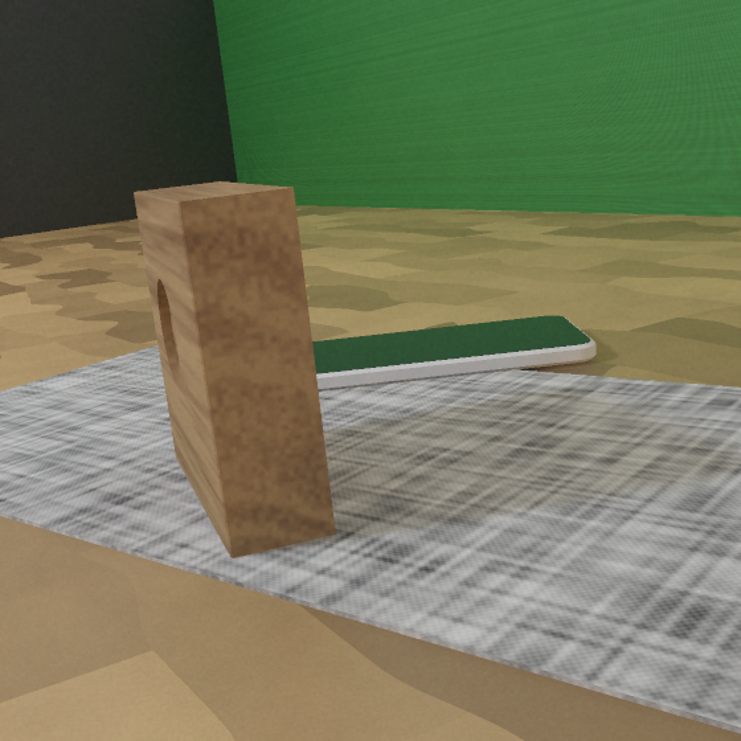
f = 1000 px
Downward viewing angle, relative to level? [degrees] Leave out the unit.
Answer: 14
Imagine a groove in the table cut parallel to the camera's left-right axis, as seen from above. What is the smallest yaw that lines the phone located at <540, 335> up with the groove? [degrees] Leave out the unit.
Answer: 2
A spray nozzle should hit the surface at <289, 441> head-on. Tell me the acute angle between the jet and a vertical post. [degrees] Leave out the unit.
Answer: 90
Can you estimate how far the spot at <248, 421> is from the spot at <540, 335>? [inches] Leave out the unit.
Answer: 9.2
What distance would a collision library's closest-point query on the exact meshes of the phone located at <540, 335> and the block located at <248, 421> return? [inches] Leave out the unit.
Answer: 2.6
